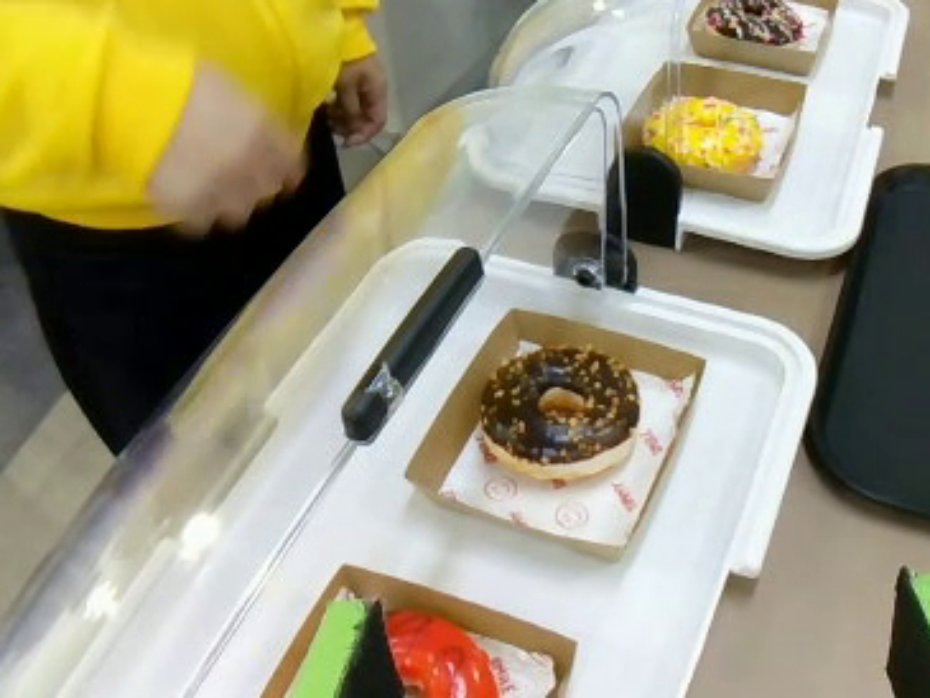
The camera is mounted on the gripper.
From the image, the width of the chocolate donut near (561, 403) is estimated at 88mm.
